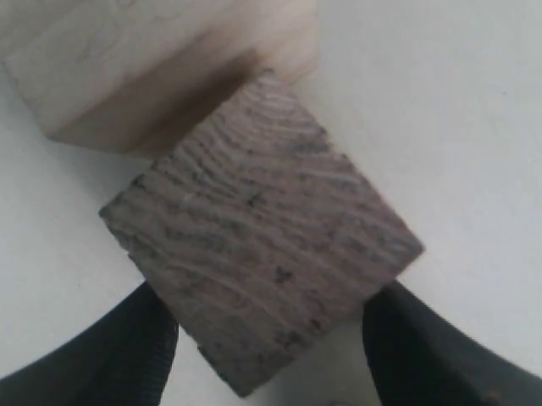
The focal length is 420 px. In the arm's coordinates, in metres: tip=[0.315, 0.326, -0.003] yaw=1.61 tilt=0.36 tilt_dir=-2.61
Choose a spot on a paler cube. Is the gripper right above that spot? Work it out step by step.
Paler cube: pixel (145, 59)
Going straight down, the gripper lands at: (267, 297)
Error right in the picture ≈ -0.018 m
Error up in the picture ≈ 0.056 m
Picture right, in the arm's axes = (cos(yaw), sin(yaw)) = (cos(1.61), sin(1.61)) = (-0.039, 0.999)
Picture up, in the arm's axes = (-sin(yaw), cos(yaw)) = (-0.999, -0.039)
Move = error right × picture right + error up × picture up = -0.018 × (-0.039, 0.999) + 0.056 × (-0.999, -0.039) = (-0.055, -0.020) m
Target = tip + move = (0.315, 0.326) + (-0.055, -0.020) = (0.260, 0.306) m
Distance to move = √((-0.055)² + (-0.020)²) = 0.059 m
Lined up (within 0.02 m)? 0.059 ≥ 0.02, so no
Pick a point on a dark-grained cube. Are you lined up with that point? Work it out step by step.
Dark-grained cube: pixel (263, 245)
Going straight down, the gripper lands at: (267, 297)
Error right in the picture ≈ 0.004 m
Error up in the picture ≈ 0.021 m
Picture right, in the arm's axes = (cos(yaw), sin(yaw)) = (cos(1.61), sin(1.61)) = (-0.039, 0.999)
Picture up, in the arm's axes = (-sin(yaw), cos(yaw)) = (-0.999, -0.039)
Move = error right × picture right + error up × picture up = 0.004 × (-0.039, 0.999) + 0.021 × (-0.999, -0.039) = (-0.021, 0.003) m
Target = tip + move = (0.315, 0.326) + (-0.021, 0.003) = (0.294, 0.329) m
Distance to move = √((-0.021)² + 0.003²) = 0.021 m
Lined up (within 0.02 m)? 0.021 ≥ 0.02, so no
